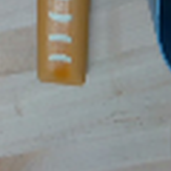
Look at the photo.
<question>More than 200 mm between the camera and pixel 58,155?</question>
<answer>yes</answer>
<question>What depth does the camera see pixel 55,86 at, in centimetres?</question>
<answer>roughly 34.6 cm</answer>
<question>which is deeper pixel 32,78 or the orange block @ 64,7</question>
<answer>pixel 32,78</answer>
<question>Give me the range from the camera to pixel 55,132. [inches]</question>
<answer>roughly 14.3 in</answer>
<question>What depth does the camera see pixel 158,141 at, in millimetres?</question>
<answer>roughly 365 mm</answer>
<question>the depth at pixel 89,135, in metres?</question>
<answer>roughly 0.364 m</answer>
